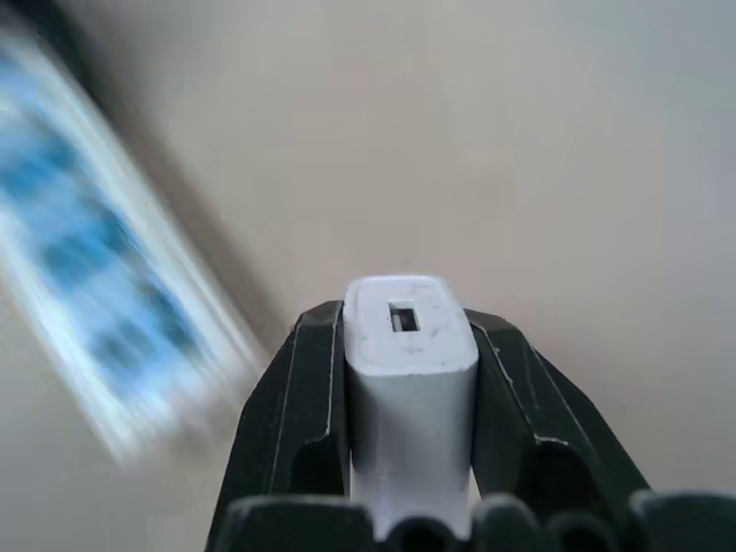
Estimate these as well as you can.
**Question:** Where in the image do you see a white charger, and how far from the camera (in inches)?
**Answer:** x=411, y=381, 2.8 in

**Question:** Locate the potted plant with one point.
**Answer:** not in frame

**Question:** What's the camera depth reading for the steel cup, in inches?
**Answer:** not in view

